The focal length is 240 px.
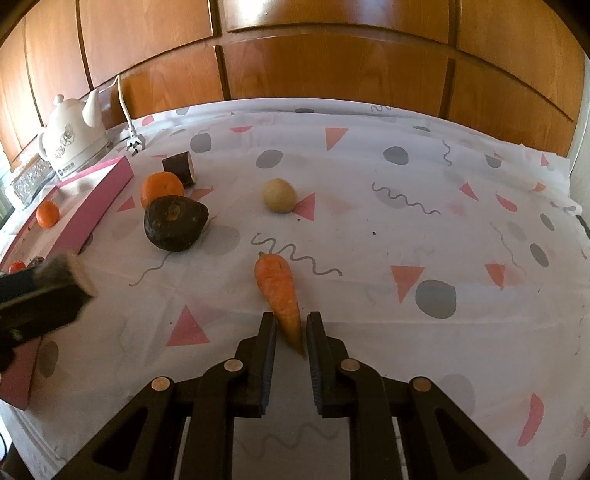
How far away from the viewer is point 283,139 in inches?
9.84

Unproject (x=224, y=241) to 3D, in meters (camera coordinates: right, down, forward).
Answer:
(-0.051, 0.001, 0.166)

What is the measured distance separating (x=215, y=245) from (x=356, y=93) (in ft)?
1.12

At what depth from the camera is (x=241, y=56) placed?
0.31 metres

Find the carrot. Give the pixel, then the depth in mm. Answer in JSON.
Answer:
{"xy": [278, 287], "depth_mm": 122}

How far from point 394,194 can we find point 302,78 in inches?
10.83

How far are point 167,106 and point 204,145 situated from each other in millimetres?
251

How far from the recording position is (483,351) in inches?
3.79

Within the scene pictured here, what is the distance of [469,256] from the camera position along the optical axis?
0.15 m

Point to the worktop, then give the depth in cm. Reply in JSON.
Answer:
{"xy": [373, 225], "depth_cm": 17.2}

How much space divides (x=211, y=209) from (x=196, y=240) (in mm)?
37

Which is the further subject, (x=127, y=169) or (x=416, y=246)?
(x=127, y=169)

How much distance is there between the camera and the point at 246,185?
214 millimetres

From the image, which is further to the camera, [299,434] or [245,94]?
[245,94]

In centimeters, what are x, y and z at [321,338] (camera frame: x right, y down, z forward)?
(1.1, 4.0, 9.2)

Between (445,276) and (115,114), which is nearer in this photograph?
(445,276)

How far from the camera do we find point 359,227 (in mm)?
171

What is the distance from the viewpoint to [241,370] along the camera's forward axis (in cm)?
7.1

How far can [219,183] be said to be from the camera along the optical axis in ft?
0.72
